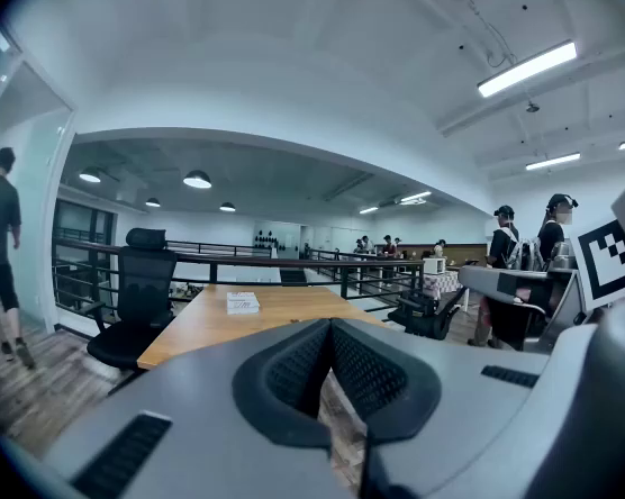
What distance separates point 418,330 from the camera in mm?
1525

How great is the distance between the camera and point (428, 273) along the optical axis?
2685 millimetres

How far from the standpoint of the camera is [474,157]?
10.296 ft

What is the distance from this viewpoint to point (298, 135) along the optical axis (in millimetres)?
1734

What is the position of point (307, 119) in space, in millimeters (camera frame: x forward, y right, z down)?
(1762, -98, -1587)

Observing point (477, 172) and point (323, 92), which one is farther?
point (477, 172)

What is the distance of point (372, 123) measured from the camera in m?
2.055

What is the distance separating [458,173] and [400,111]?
1963 mm

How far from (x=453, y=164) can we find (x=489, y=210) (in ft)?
7.458

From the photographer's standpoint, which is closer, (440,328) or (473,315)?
(440,328)

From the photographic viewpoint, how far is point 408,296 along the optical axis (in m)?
2.005

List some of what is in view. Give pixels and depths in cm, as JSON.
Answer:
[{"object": "table", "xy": [264, 314], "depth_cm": 92.1}]

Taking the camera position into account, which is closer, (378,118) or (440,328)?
(440,328)

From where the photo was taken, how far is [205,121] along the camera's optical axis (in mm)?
1424

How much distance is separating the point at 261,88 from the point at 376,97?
6.007 ft

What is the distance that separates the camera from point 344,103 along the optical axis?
6.255 ft

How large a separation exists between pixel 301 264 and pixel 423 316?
62.31 inches

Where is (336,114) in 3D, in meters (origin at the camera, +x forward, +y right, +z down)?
(1.878, 0.285, -1.826)
